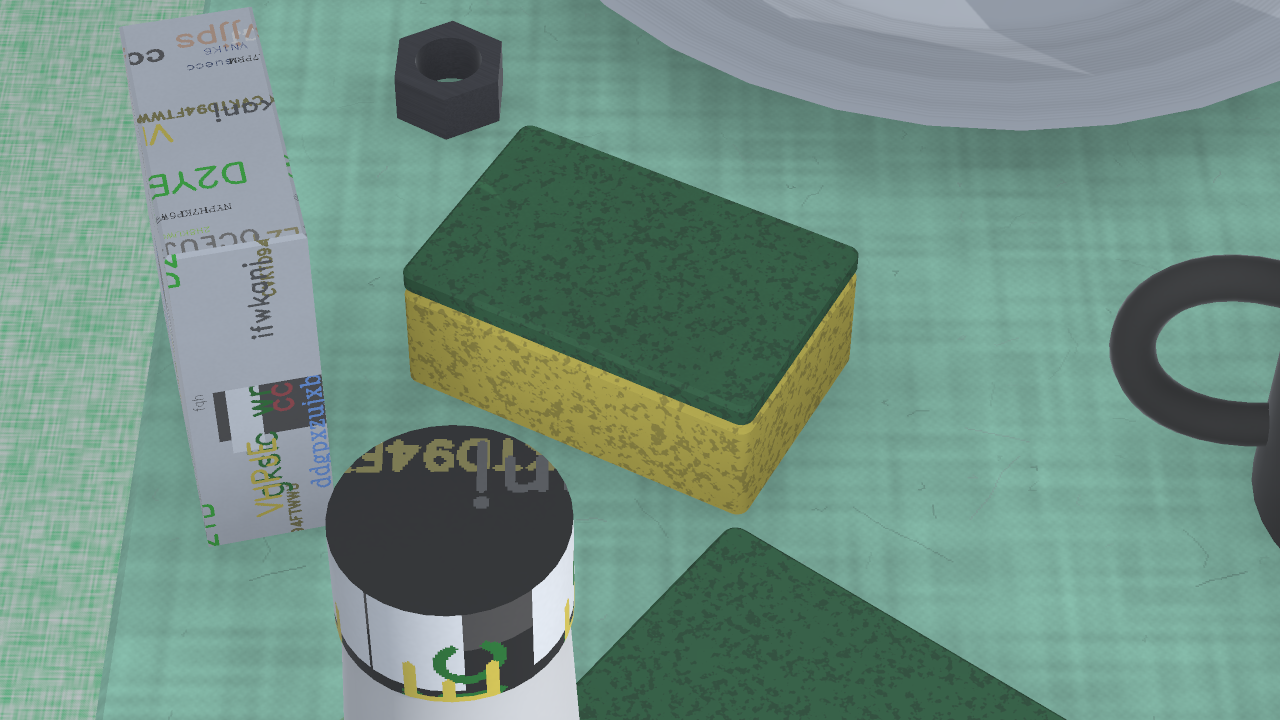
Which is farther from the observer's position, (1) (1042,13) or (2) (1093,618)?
(1) (1042,13)

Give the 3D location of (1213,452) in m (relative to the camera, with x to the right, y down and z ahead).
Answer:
(0.129, 0.021, 0.676)

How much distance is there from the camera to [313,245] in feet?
2.36

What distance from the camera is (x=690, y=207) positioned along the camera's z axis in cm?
67.6

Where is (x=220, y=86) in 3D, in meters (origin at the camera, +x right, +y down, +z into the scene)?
(-0.087, -0.057, 0.623)

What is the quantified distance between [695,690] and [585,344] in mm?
92

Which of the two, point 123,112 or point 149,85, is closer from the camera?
point 149,85

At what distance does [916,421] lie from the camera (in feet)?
2.24

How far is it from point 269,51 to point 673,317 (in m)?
0.17

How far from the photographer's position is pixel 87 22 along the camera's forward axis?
77.19 inches

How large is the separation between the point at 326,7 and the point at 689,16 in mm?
97

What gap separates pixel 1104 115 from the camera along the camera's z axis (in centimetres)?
72.3

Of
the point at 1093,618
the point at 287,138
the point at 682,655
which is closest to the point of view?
the point at 682,655

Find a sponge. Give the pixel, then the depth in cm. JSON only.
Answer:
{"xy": [631, 316], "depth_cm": 65.3}

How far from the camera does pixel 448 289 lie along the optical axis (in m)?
0.66

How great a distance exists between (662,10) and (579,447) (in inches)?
5.31

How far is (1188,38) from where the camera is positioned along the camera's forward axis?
2.476ft

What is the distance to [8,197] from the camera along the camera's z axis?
1.85 meters
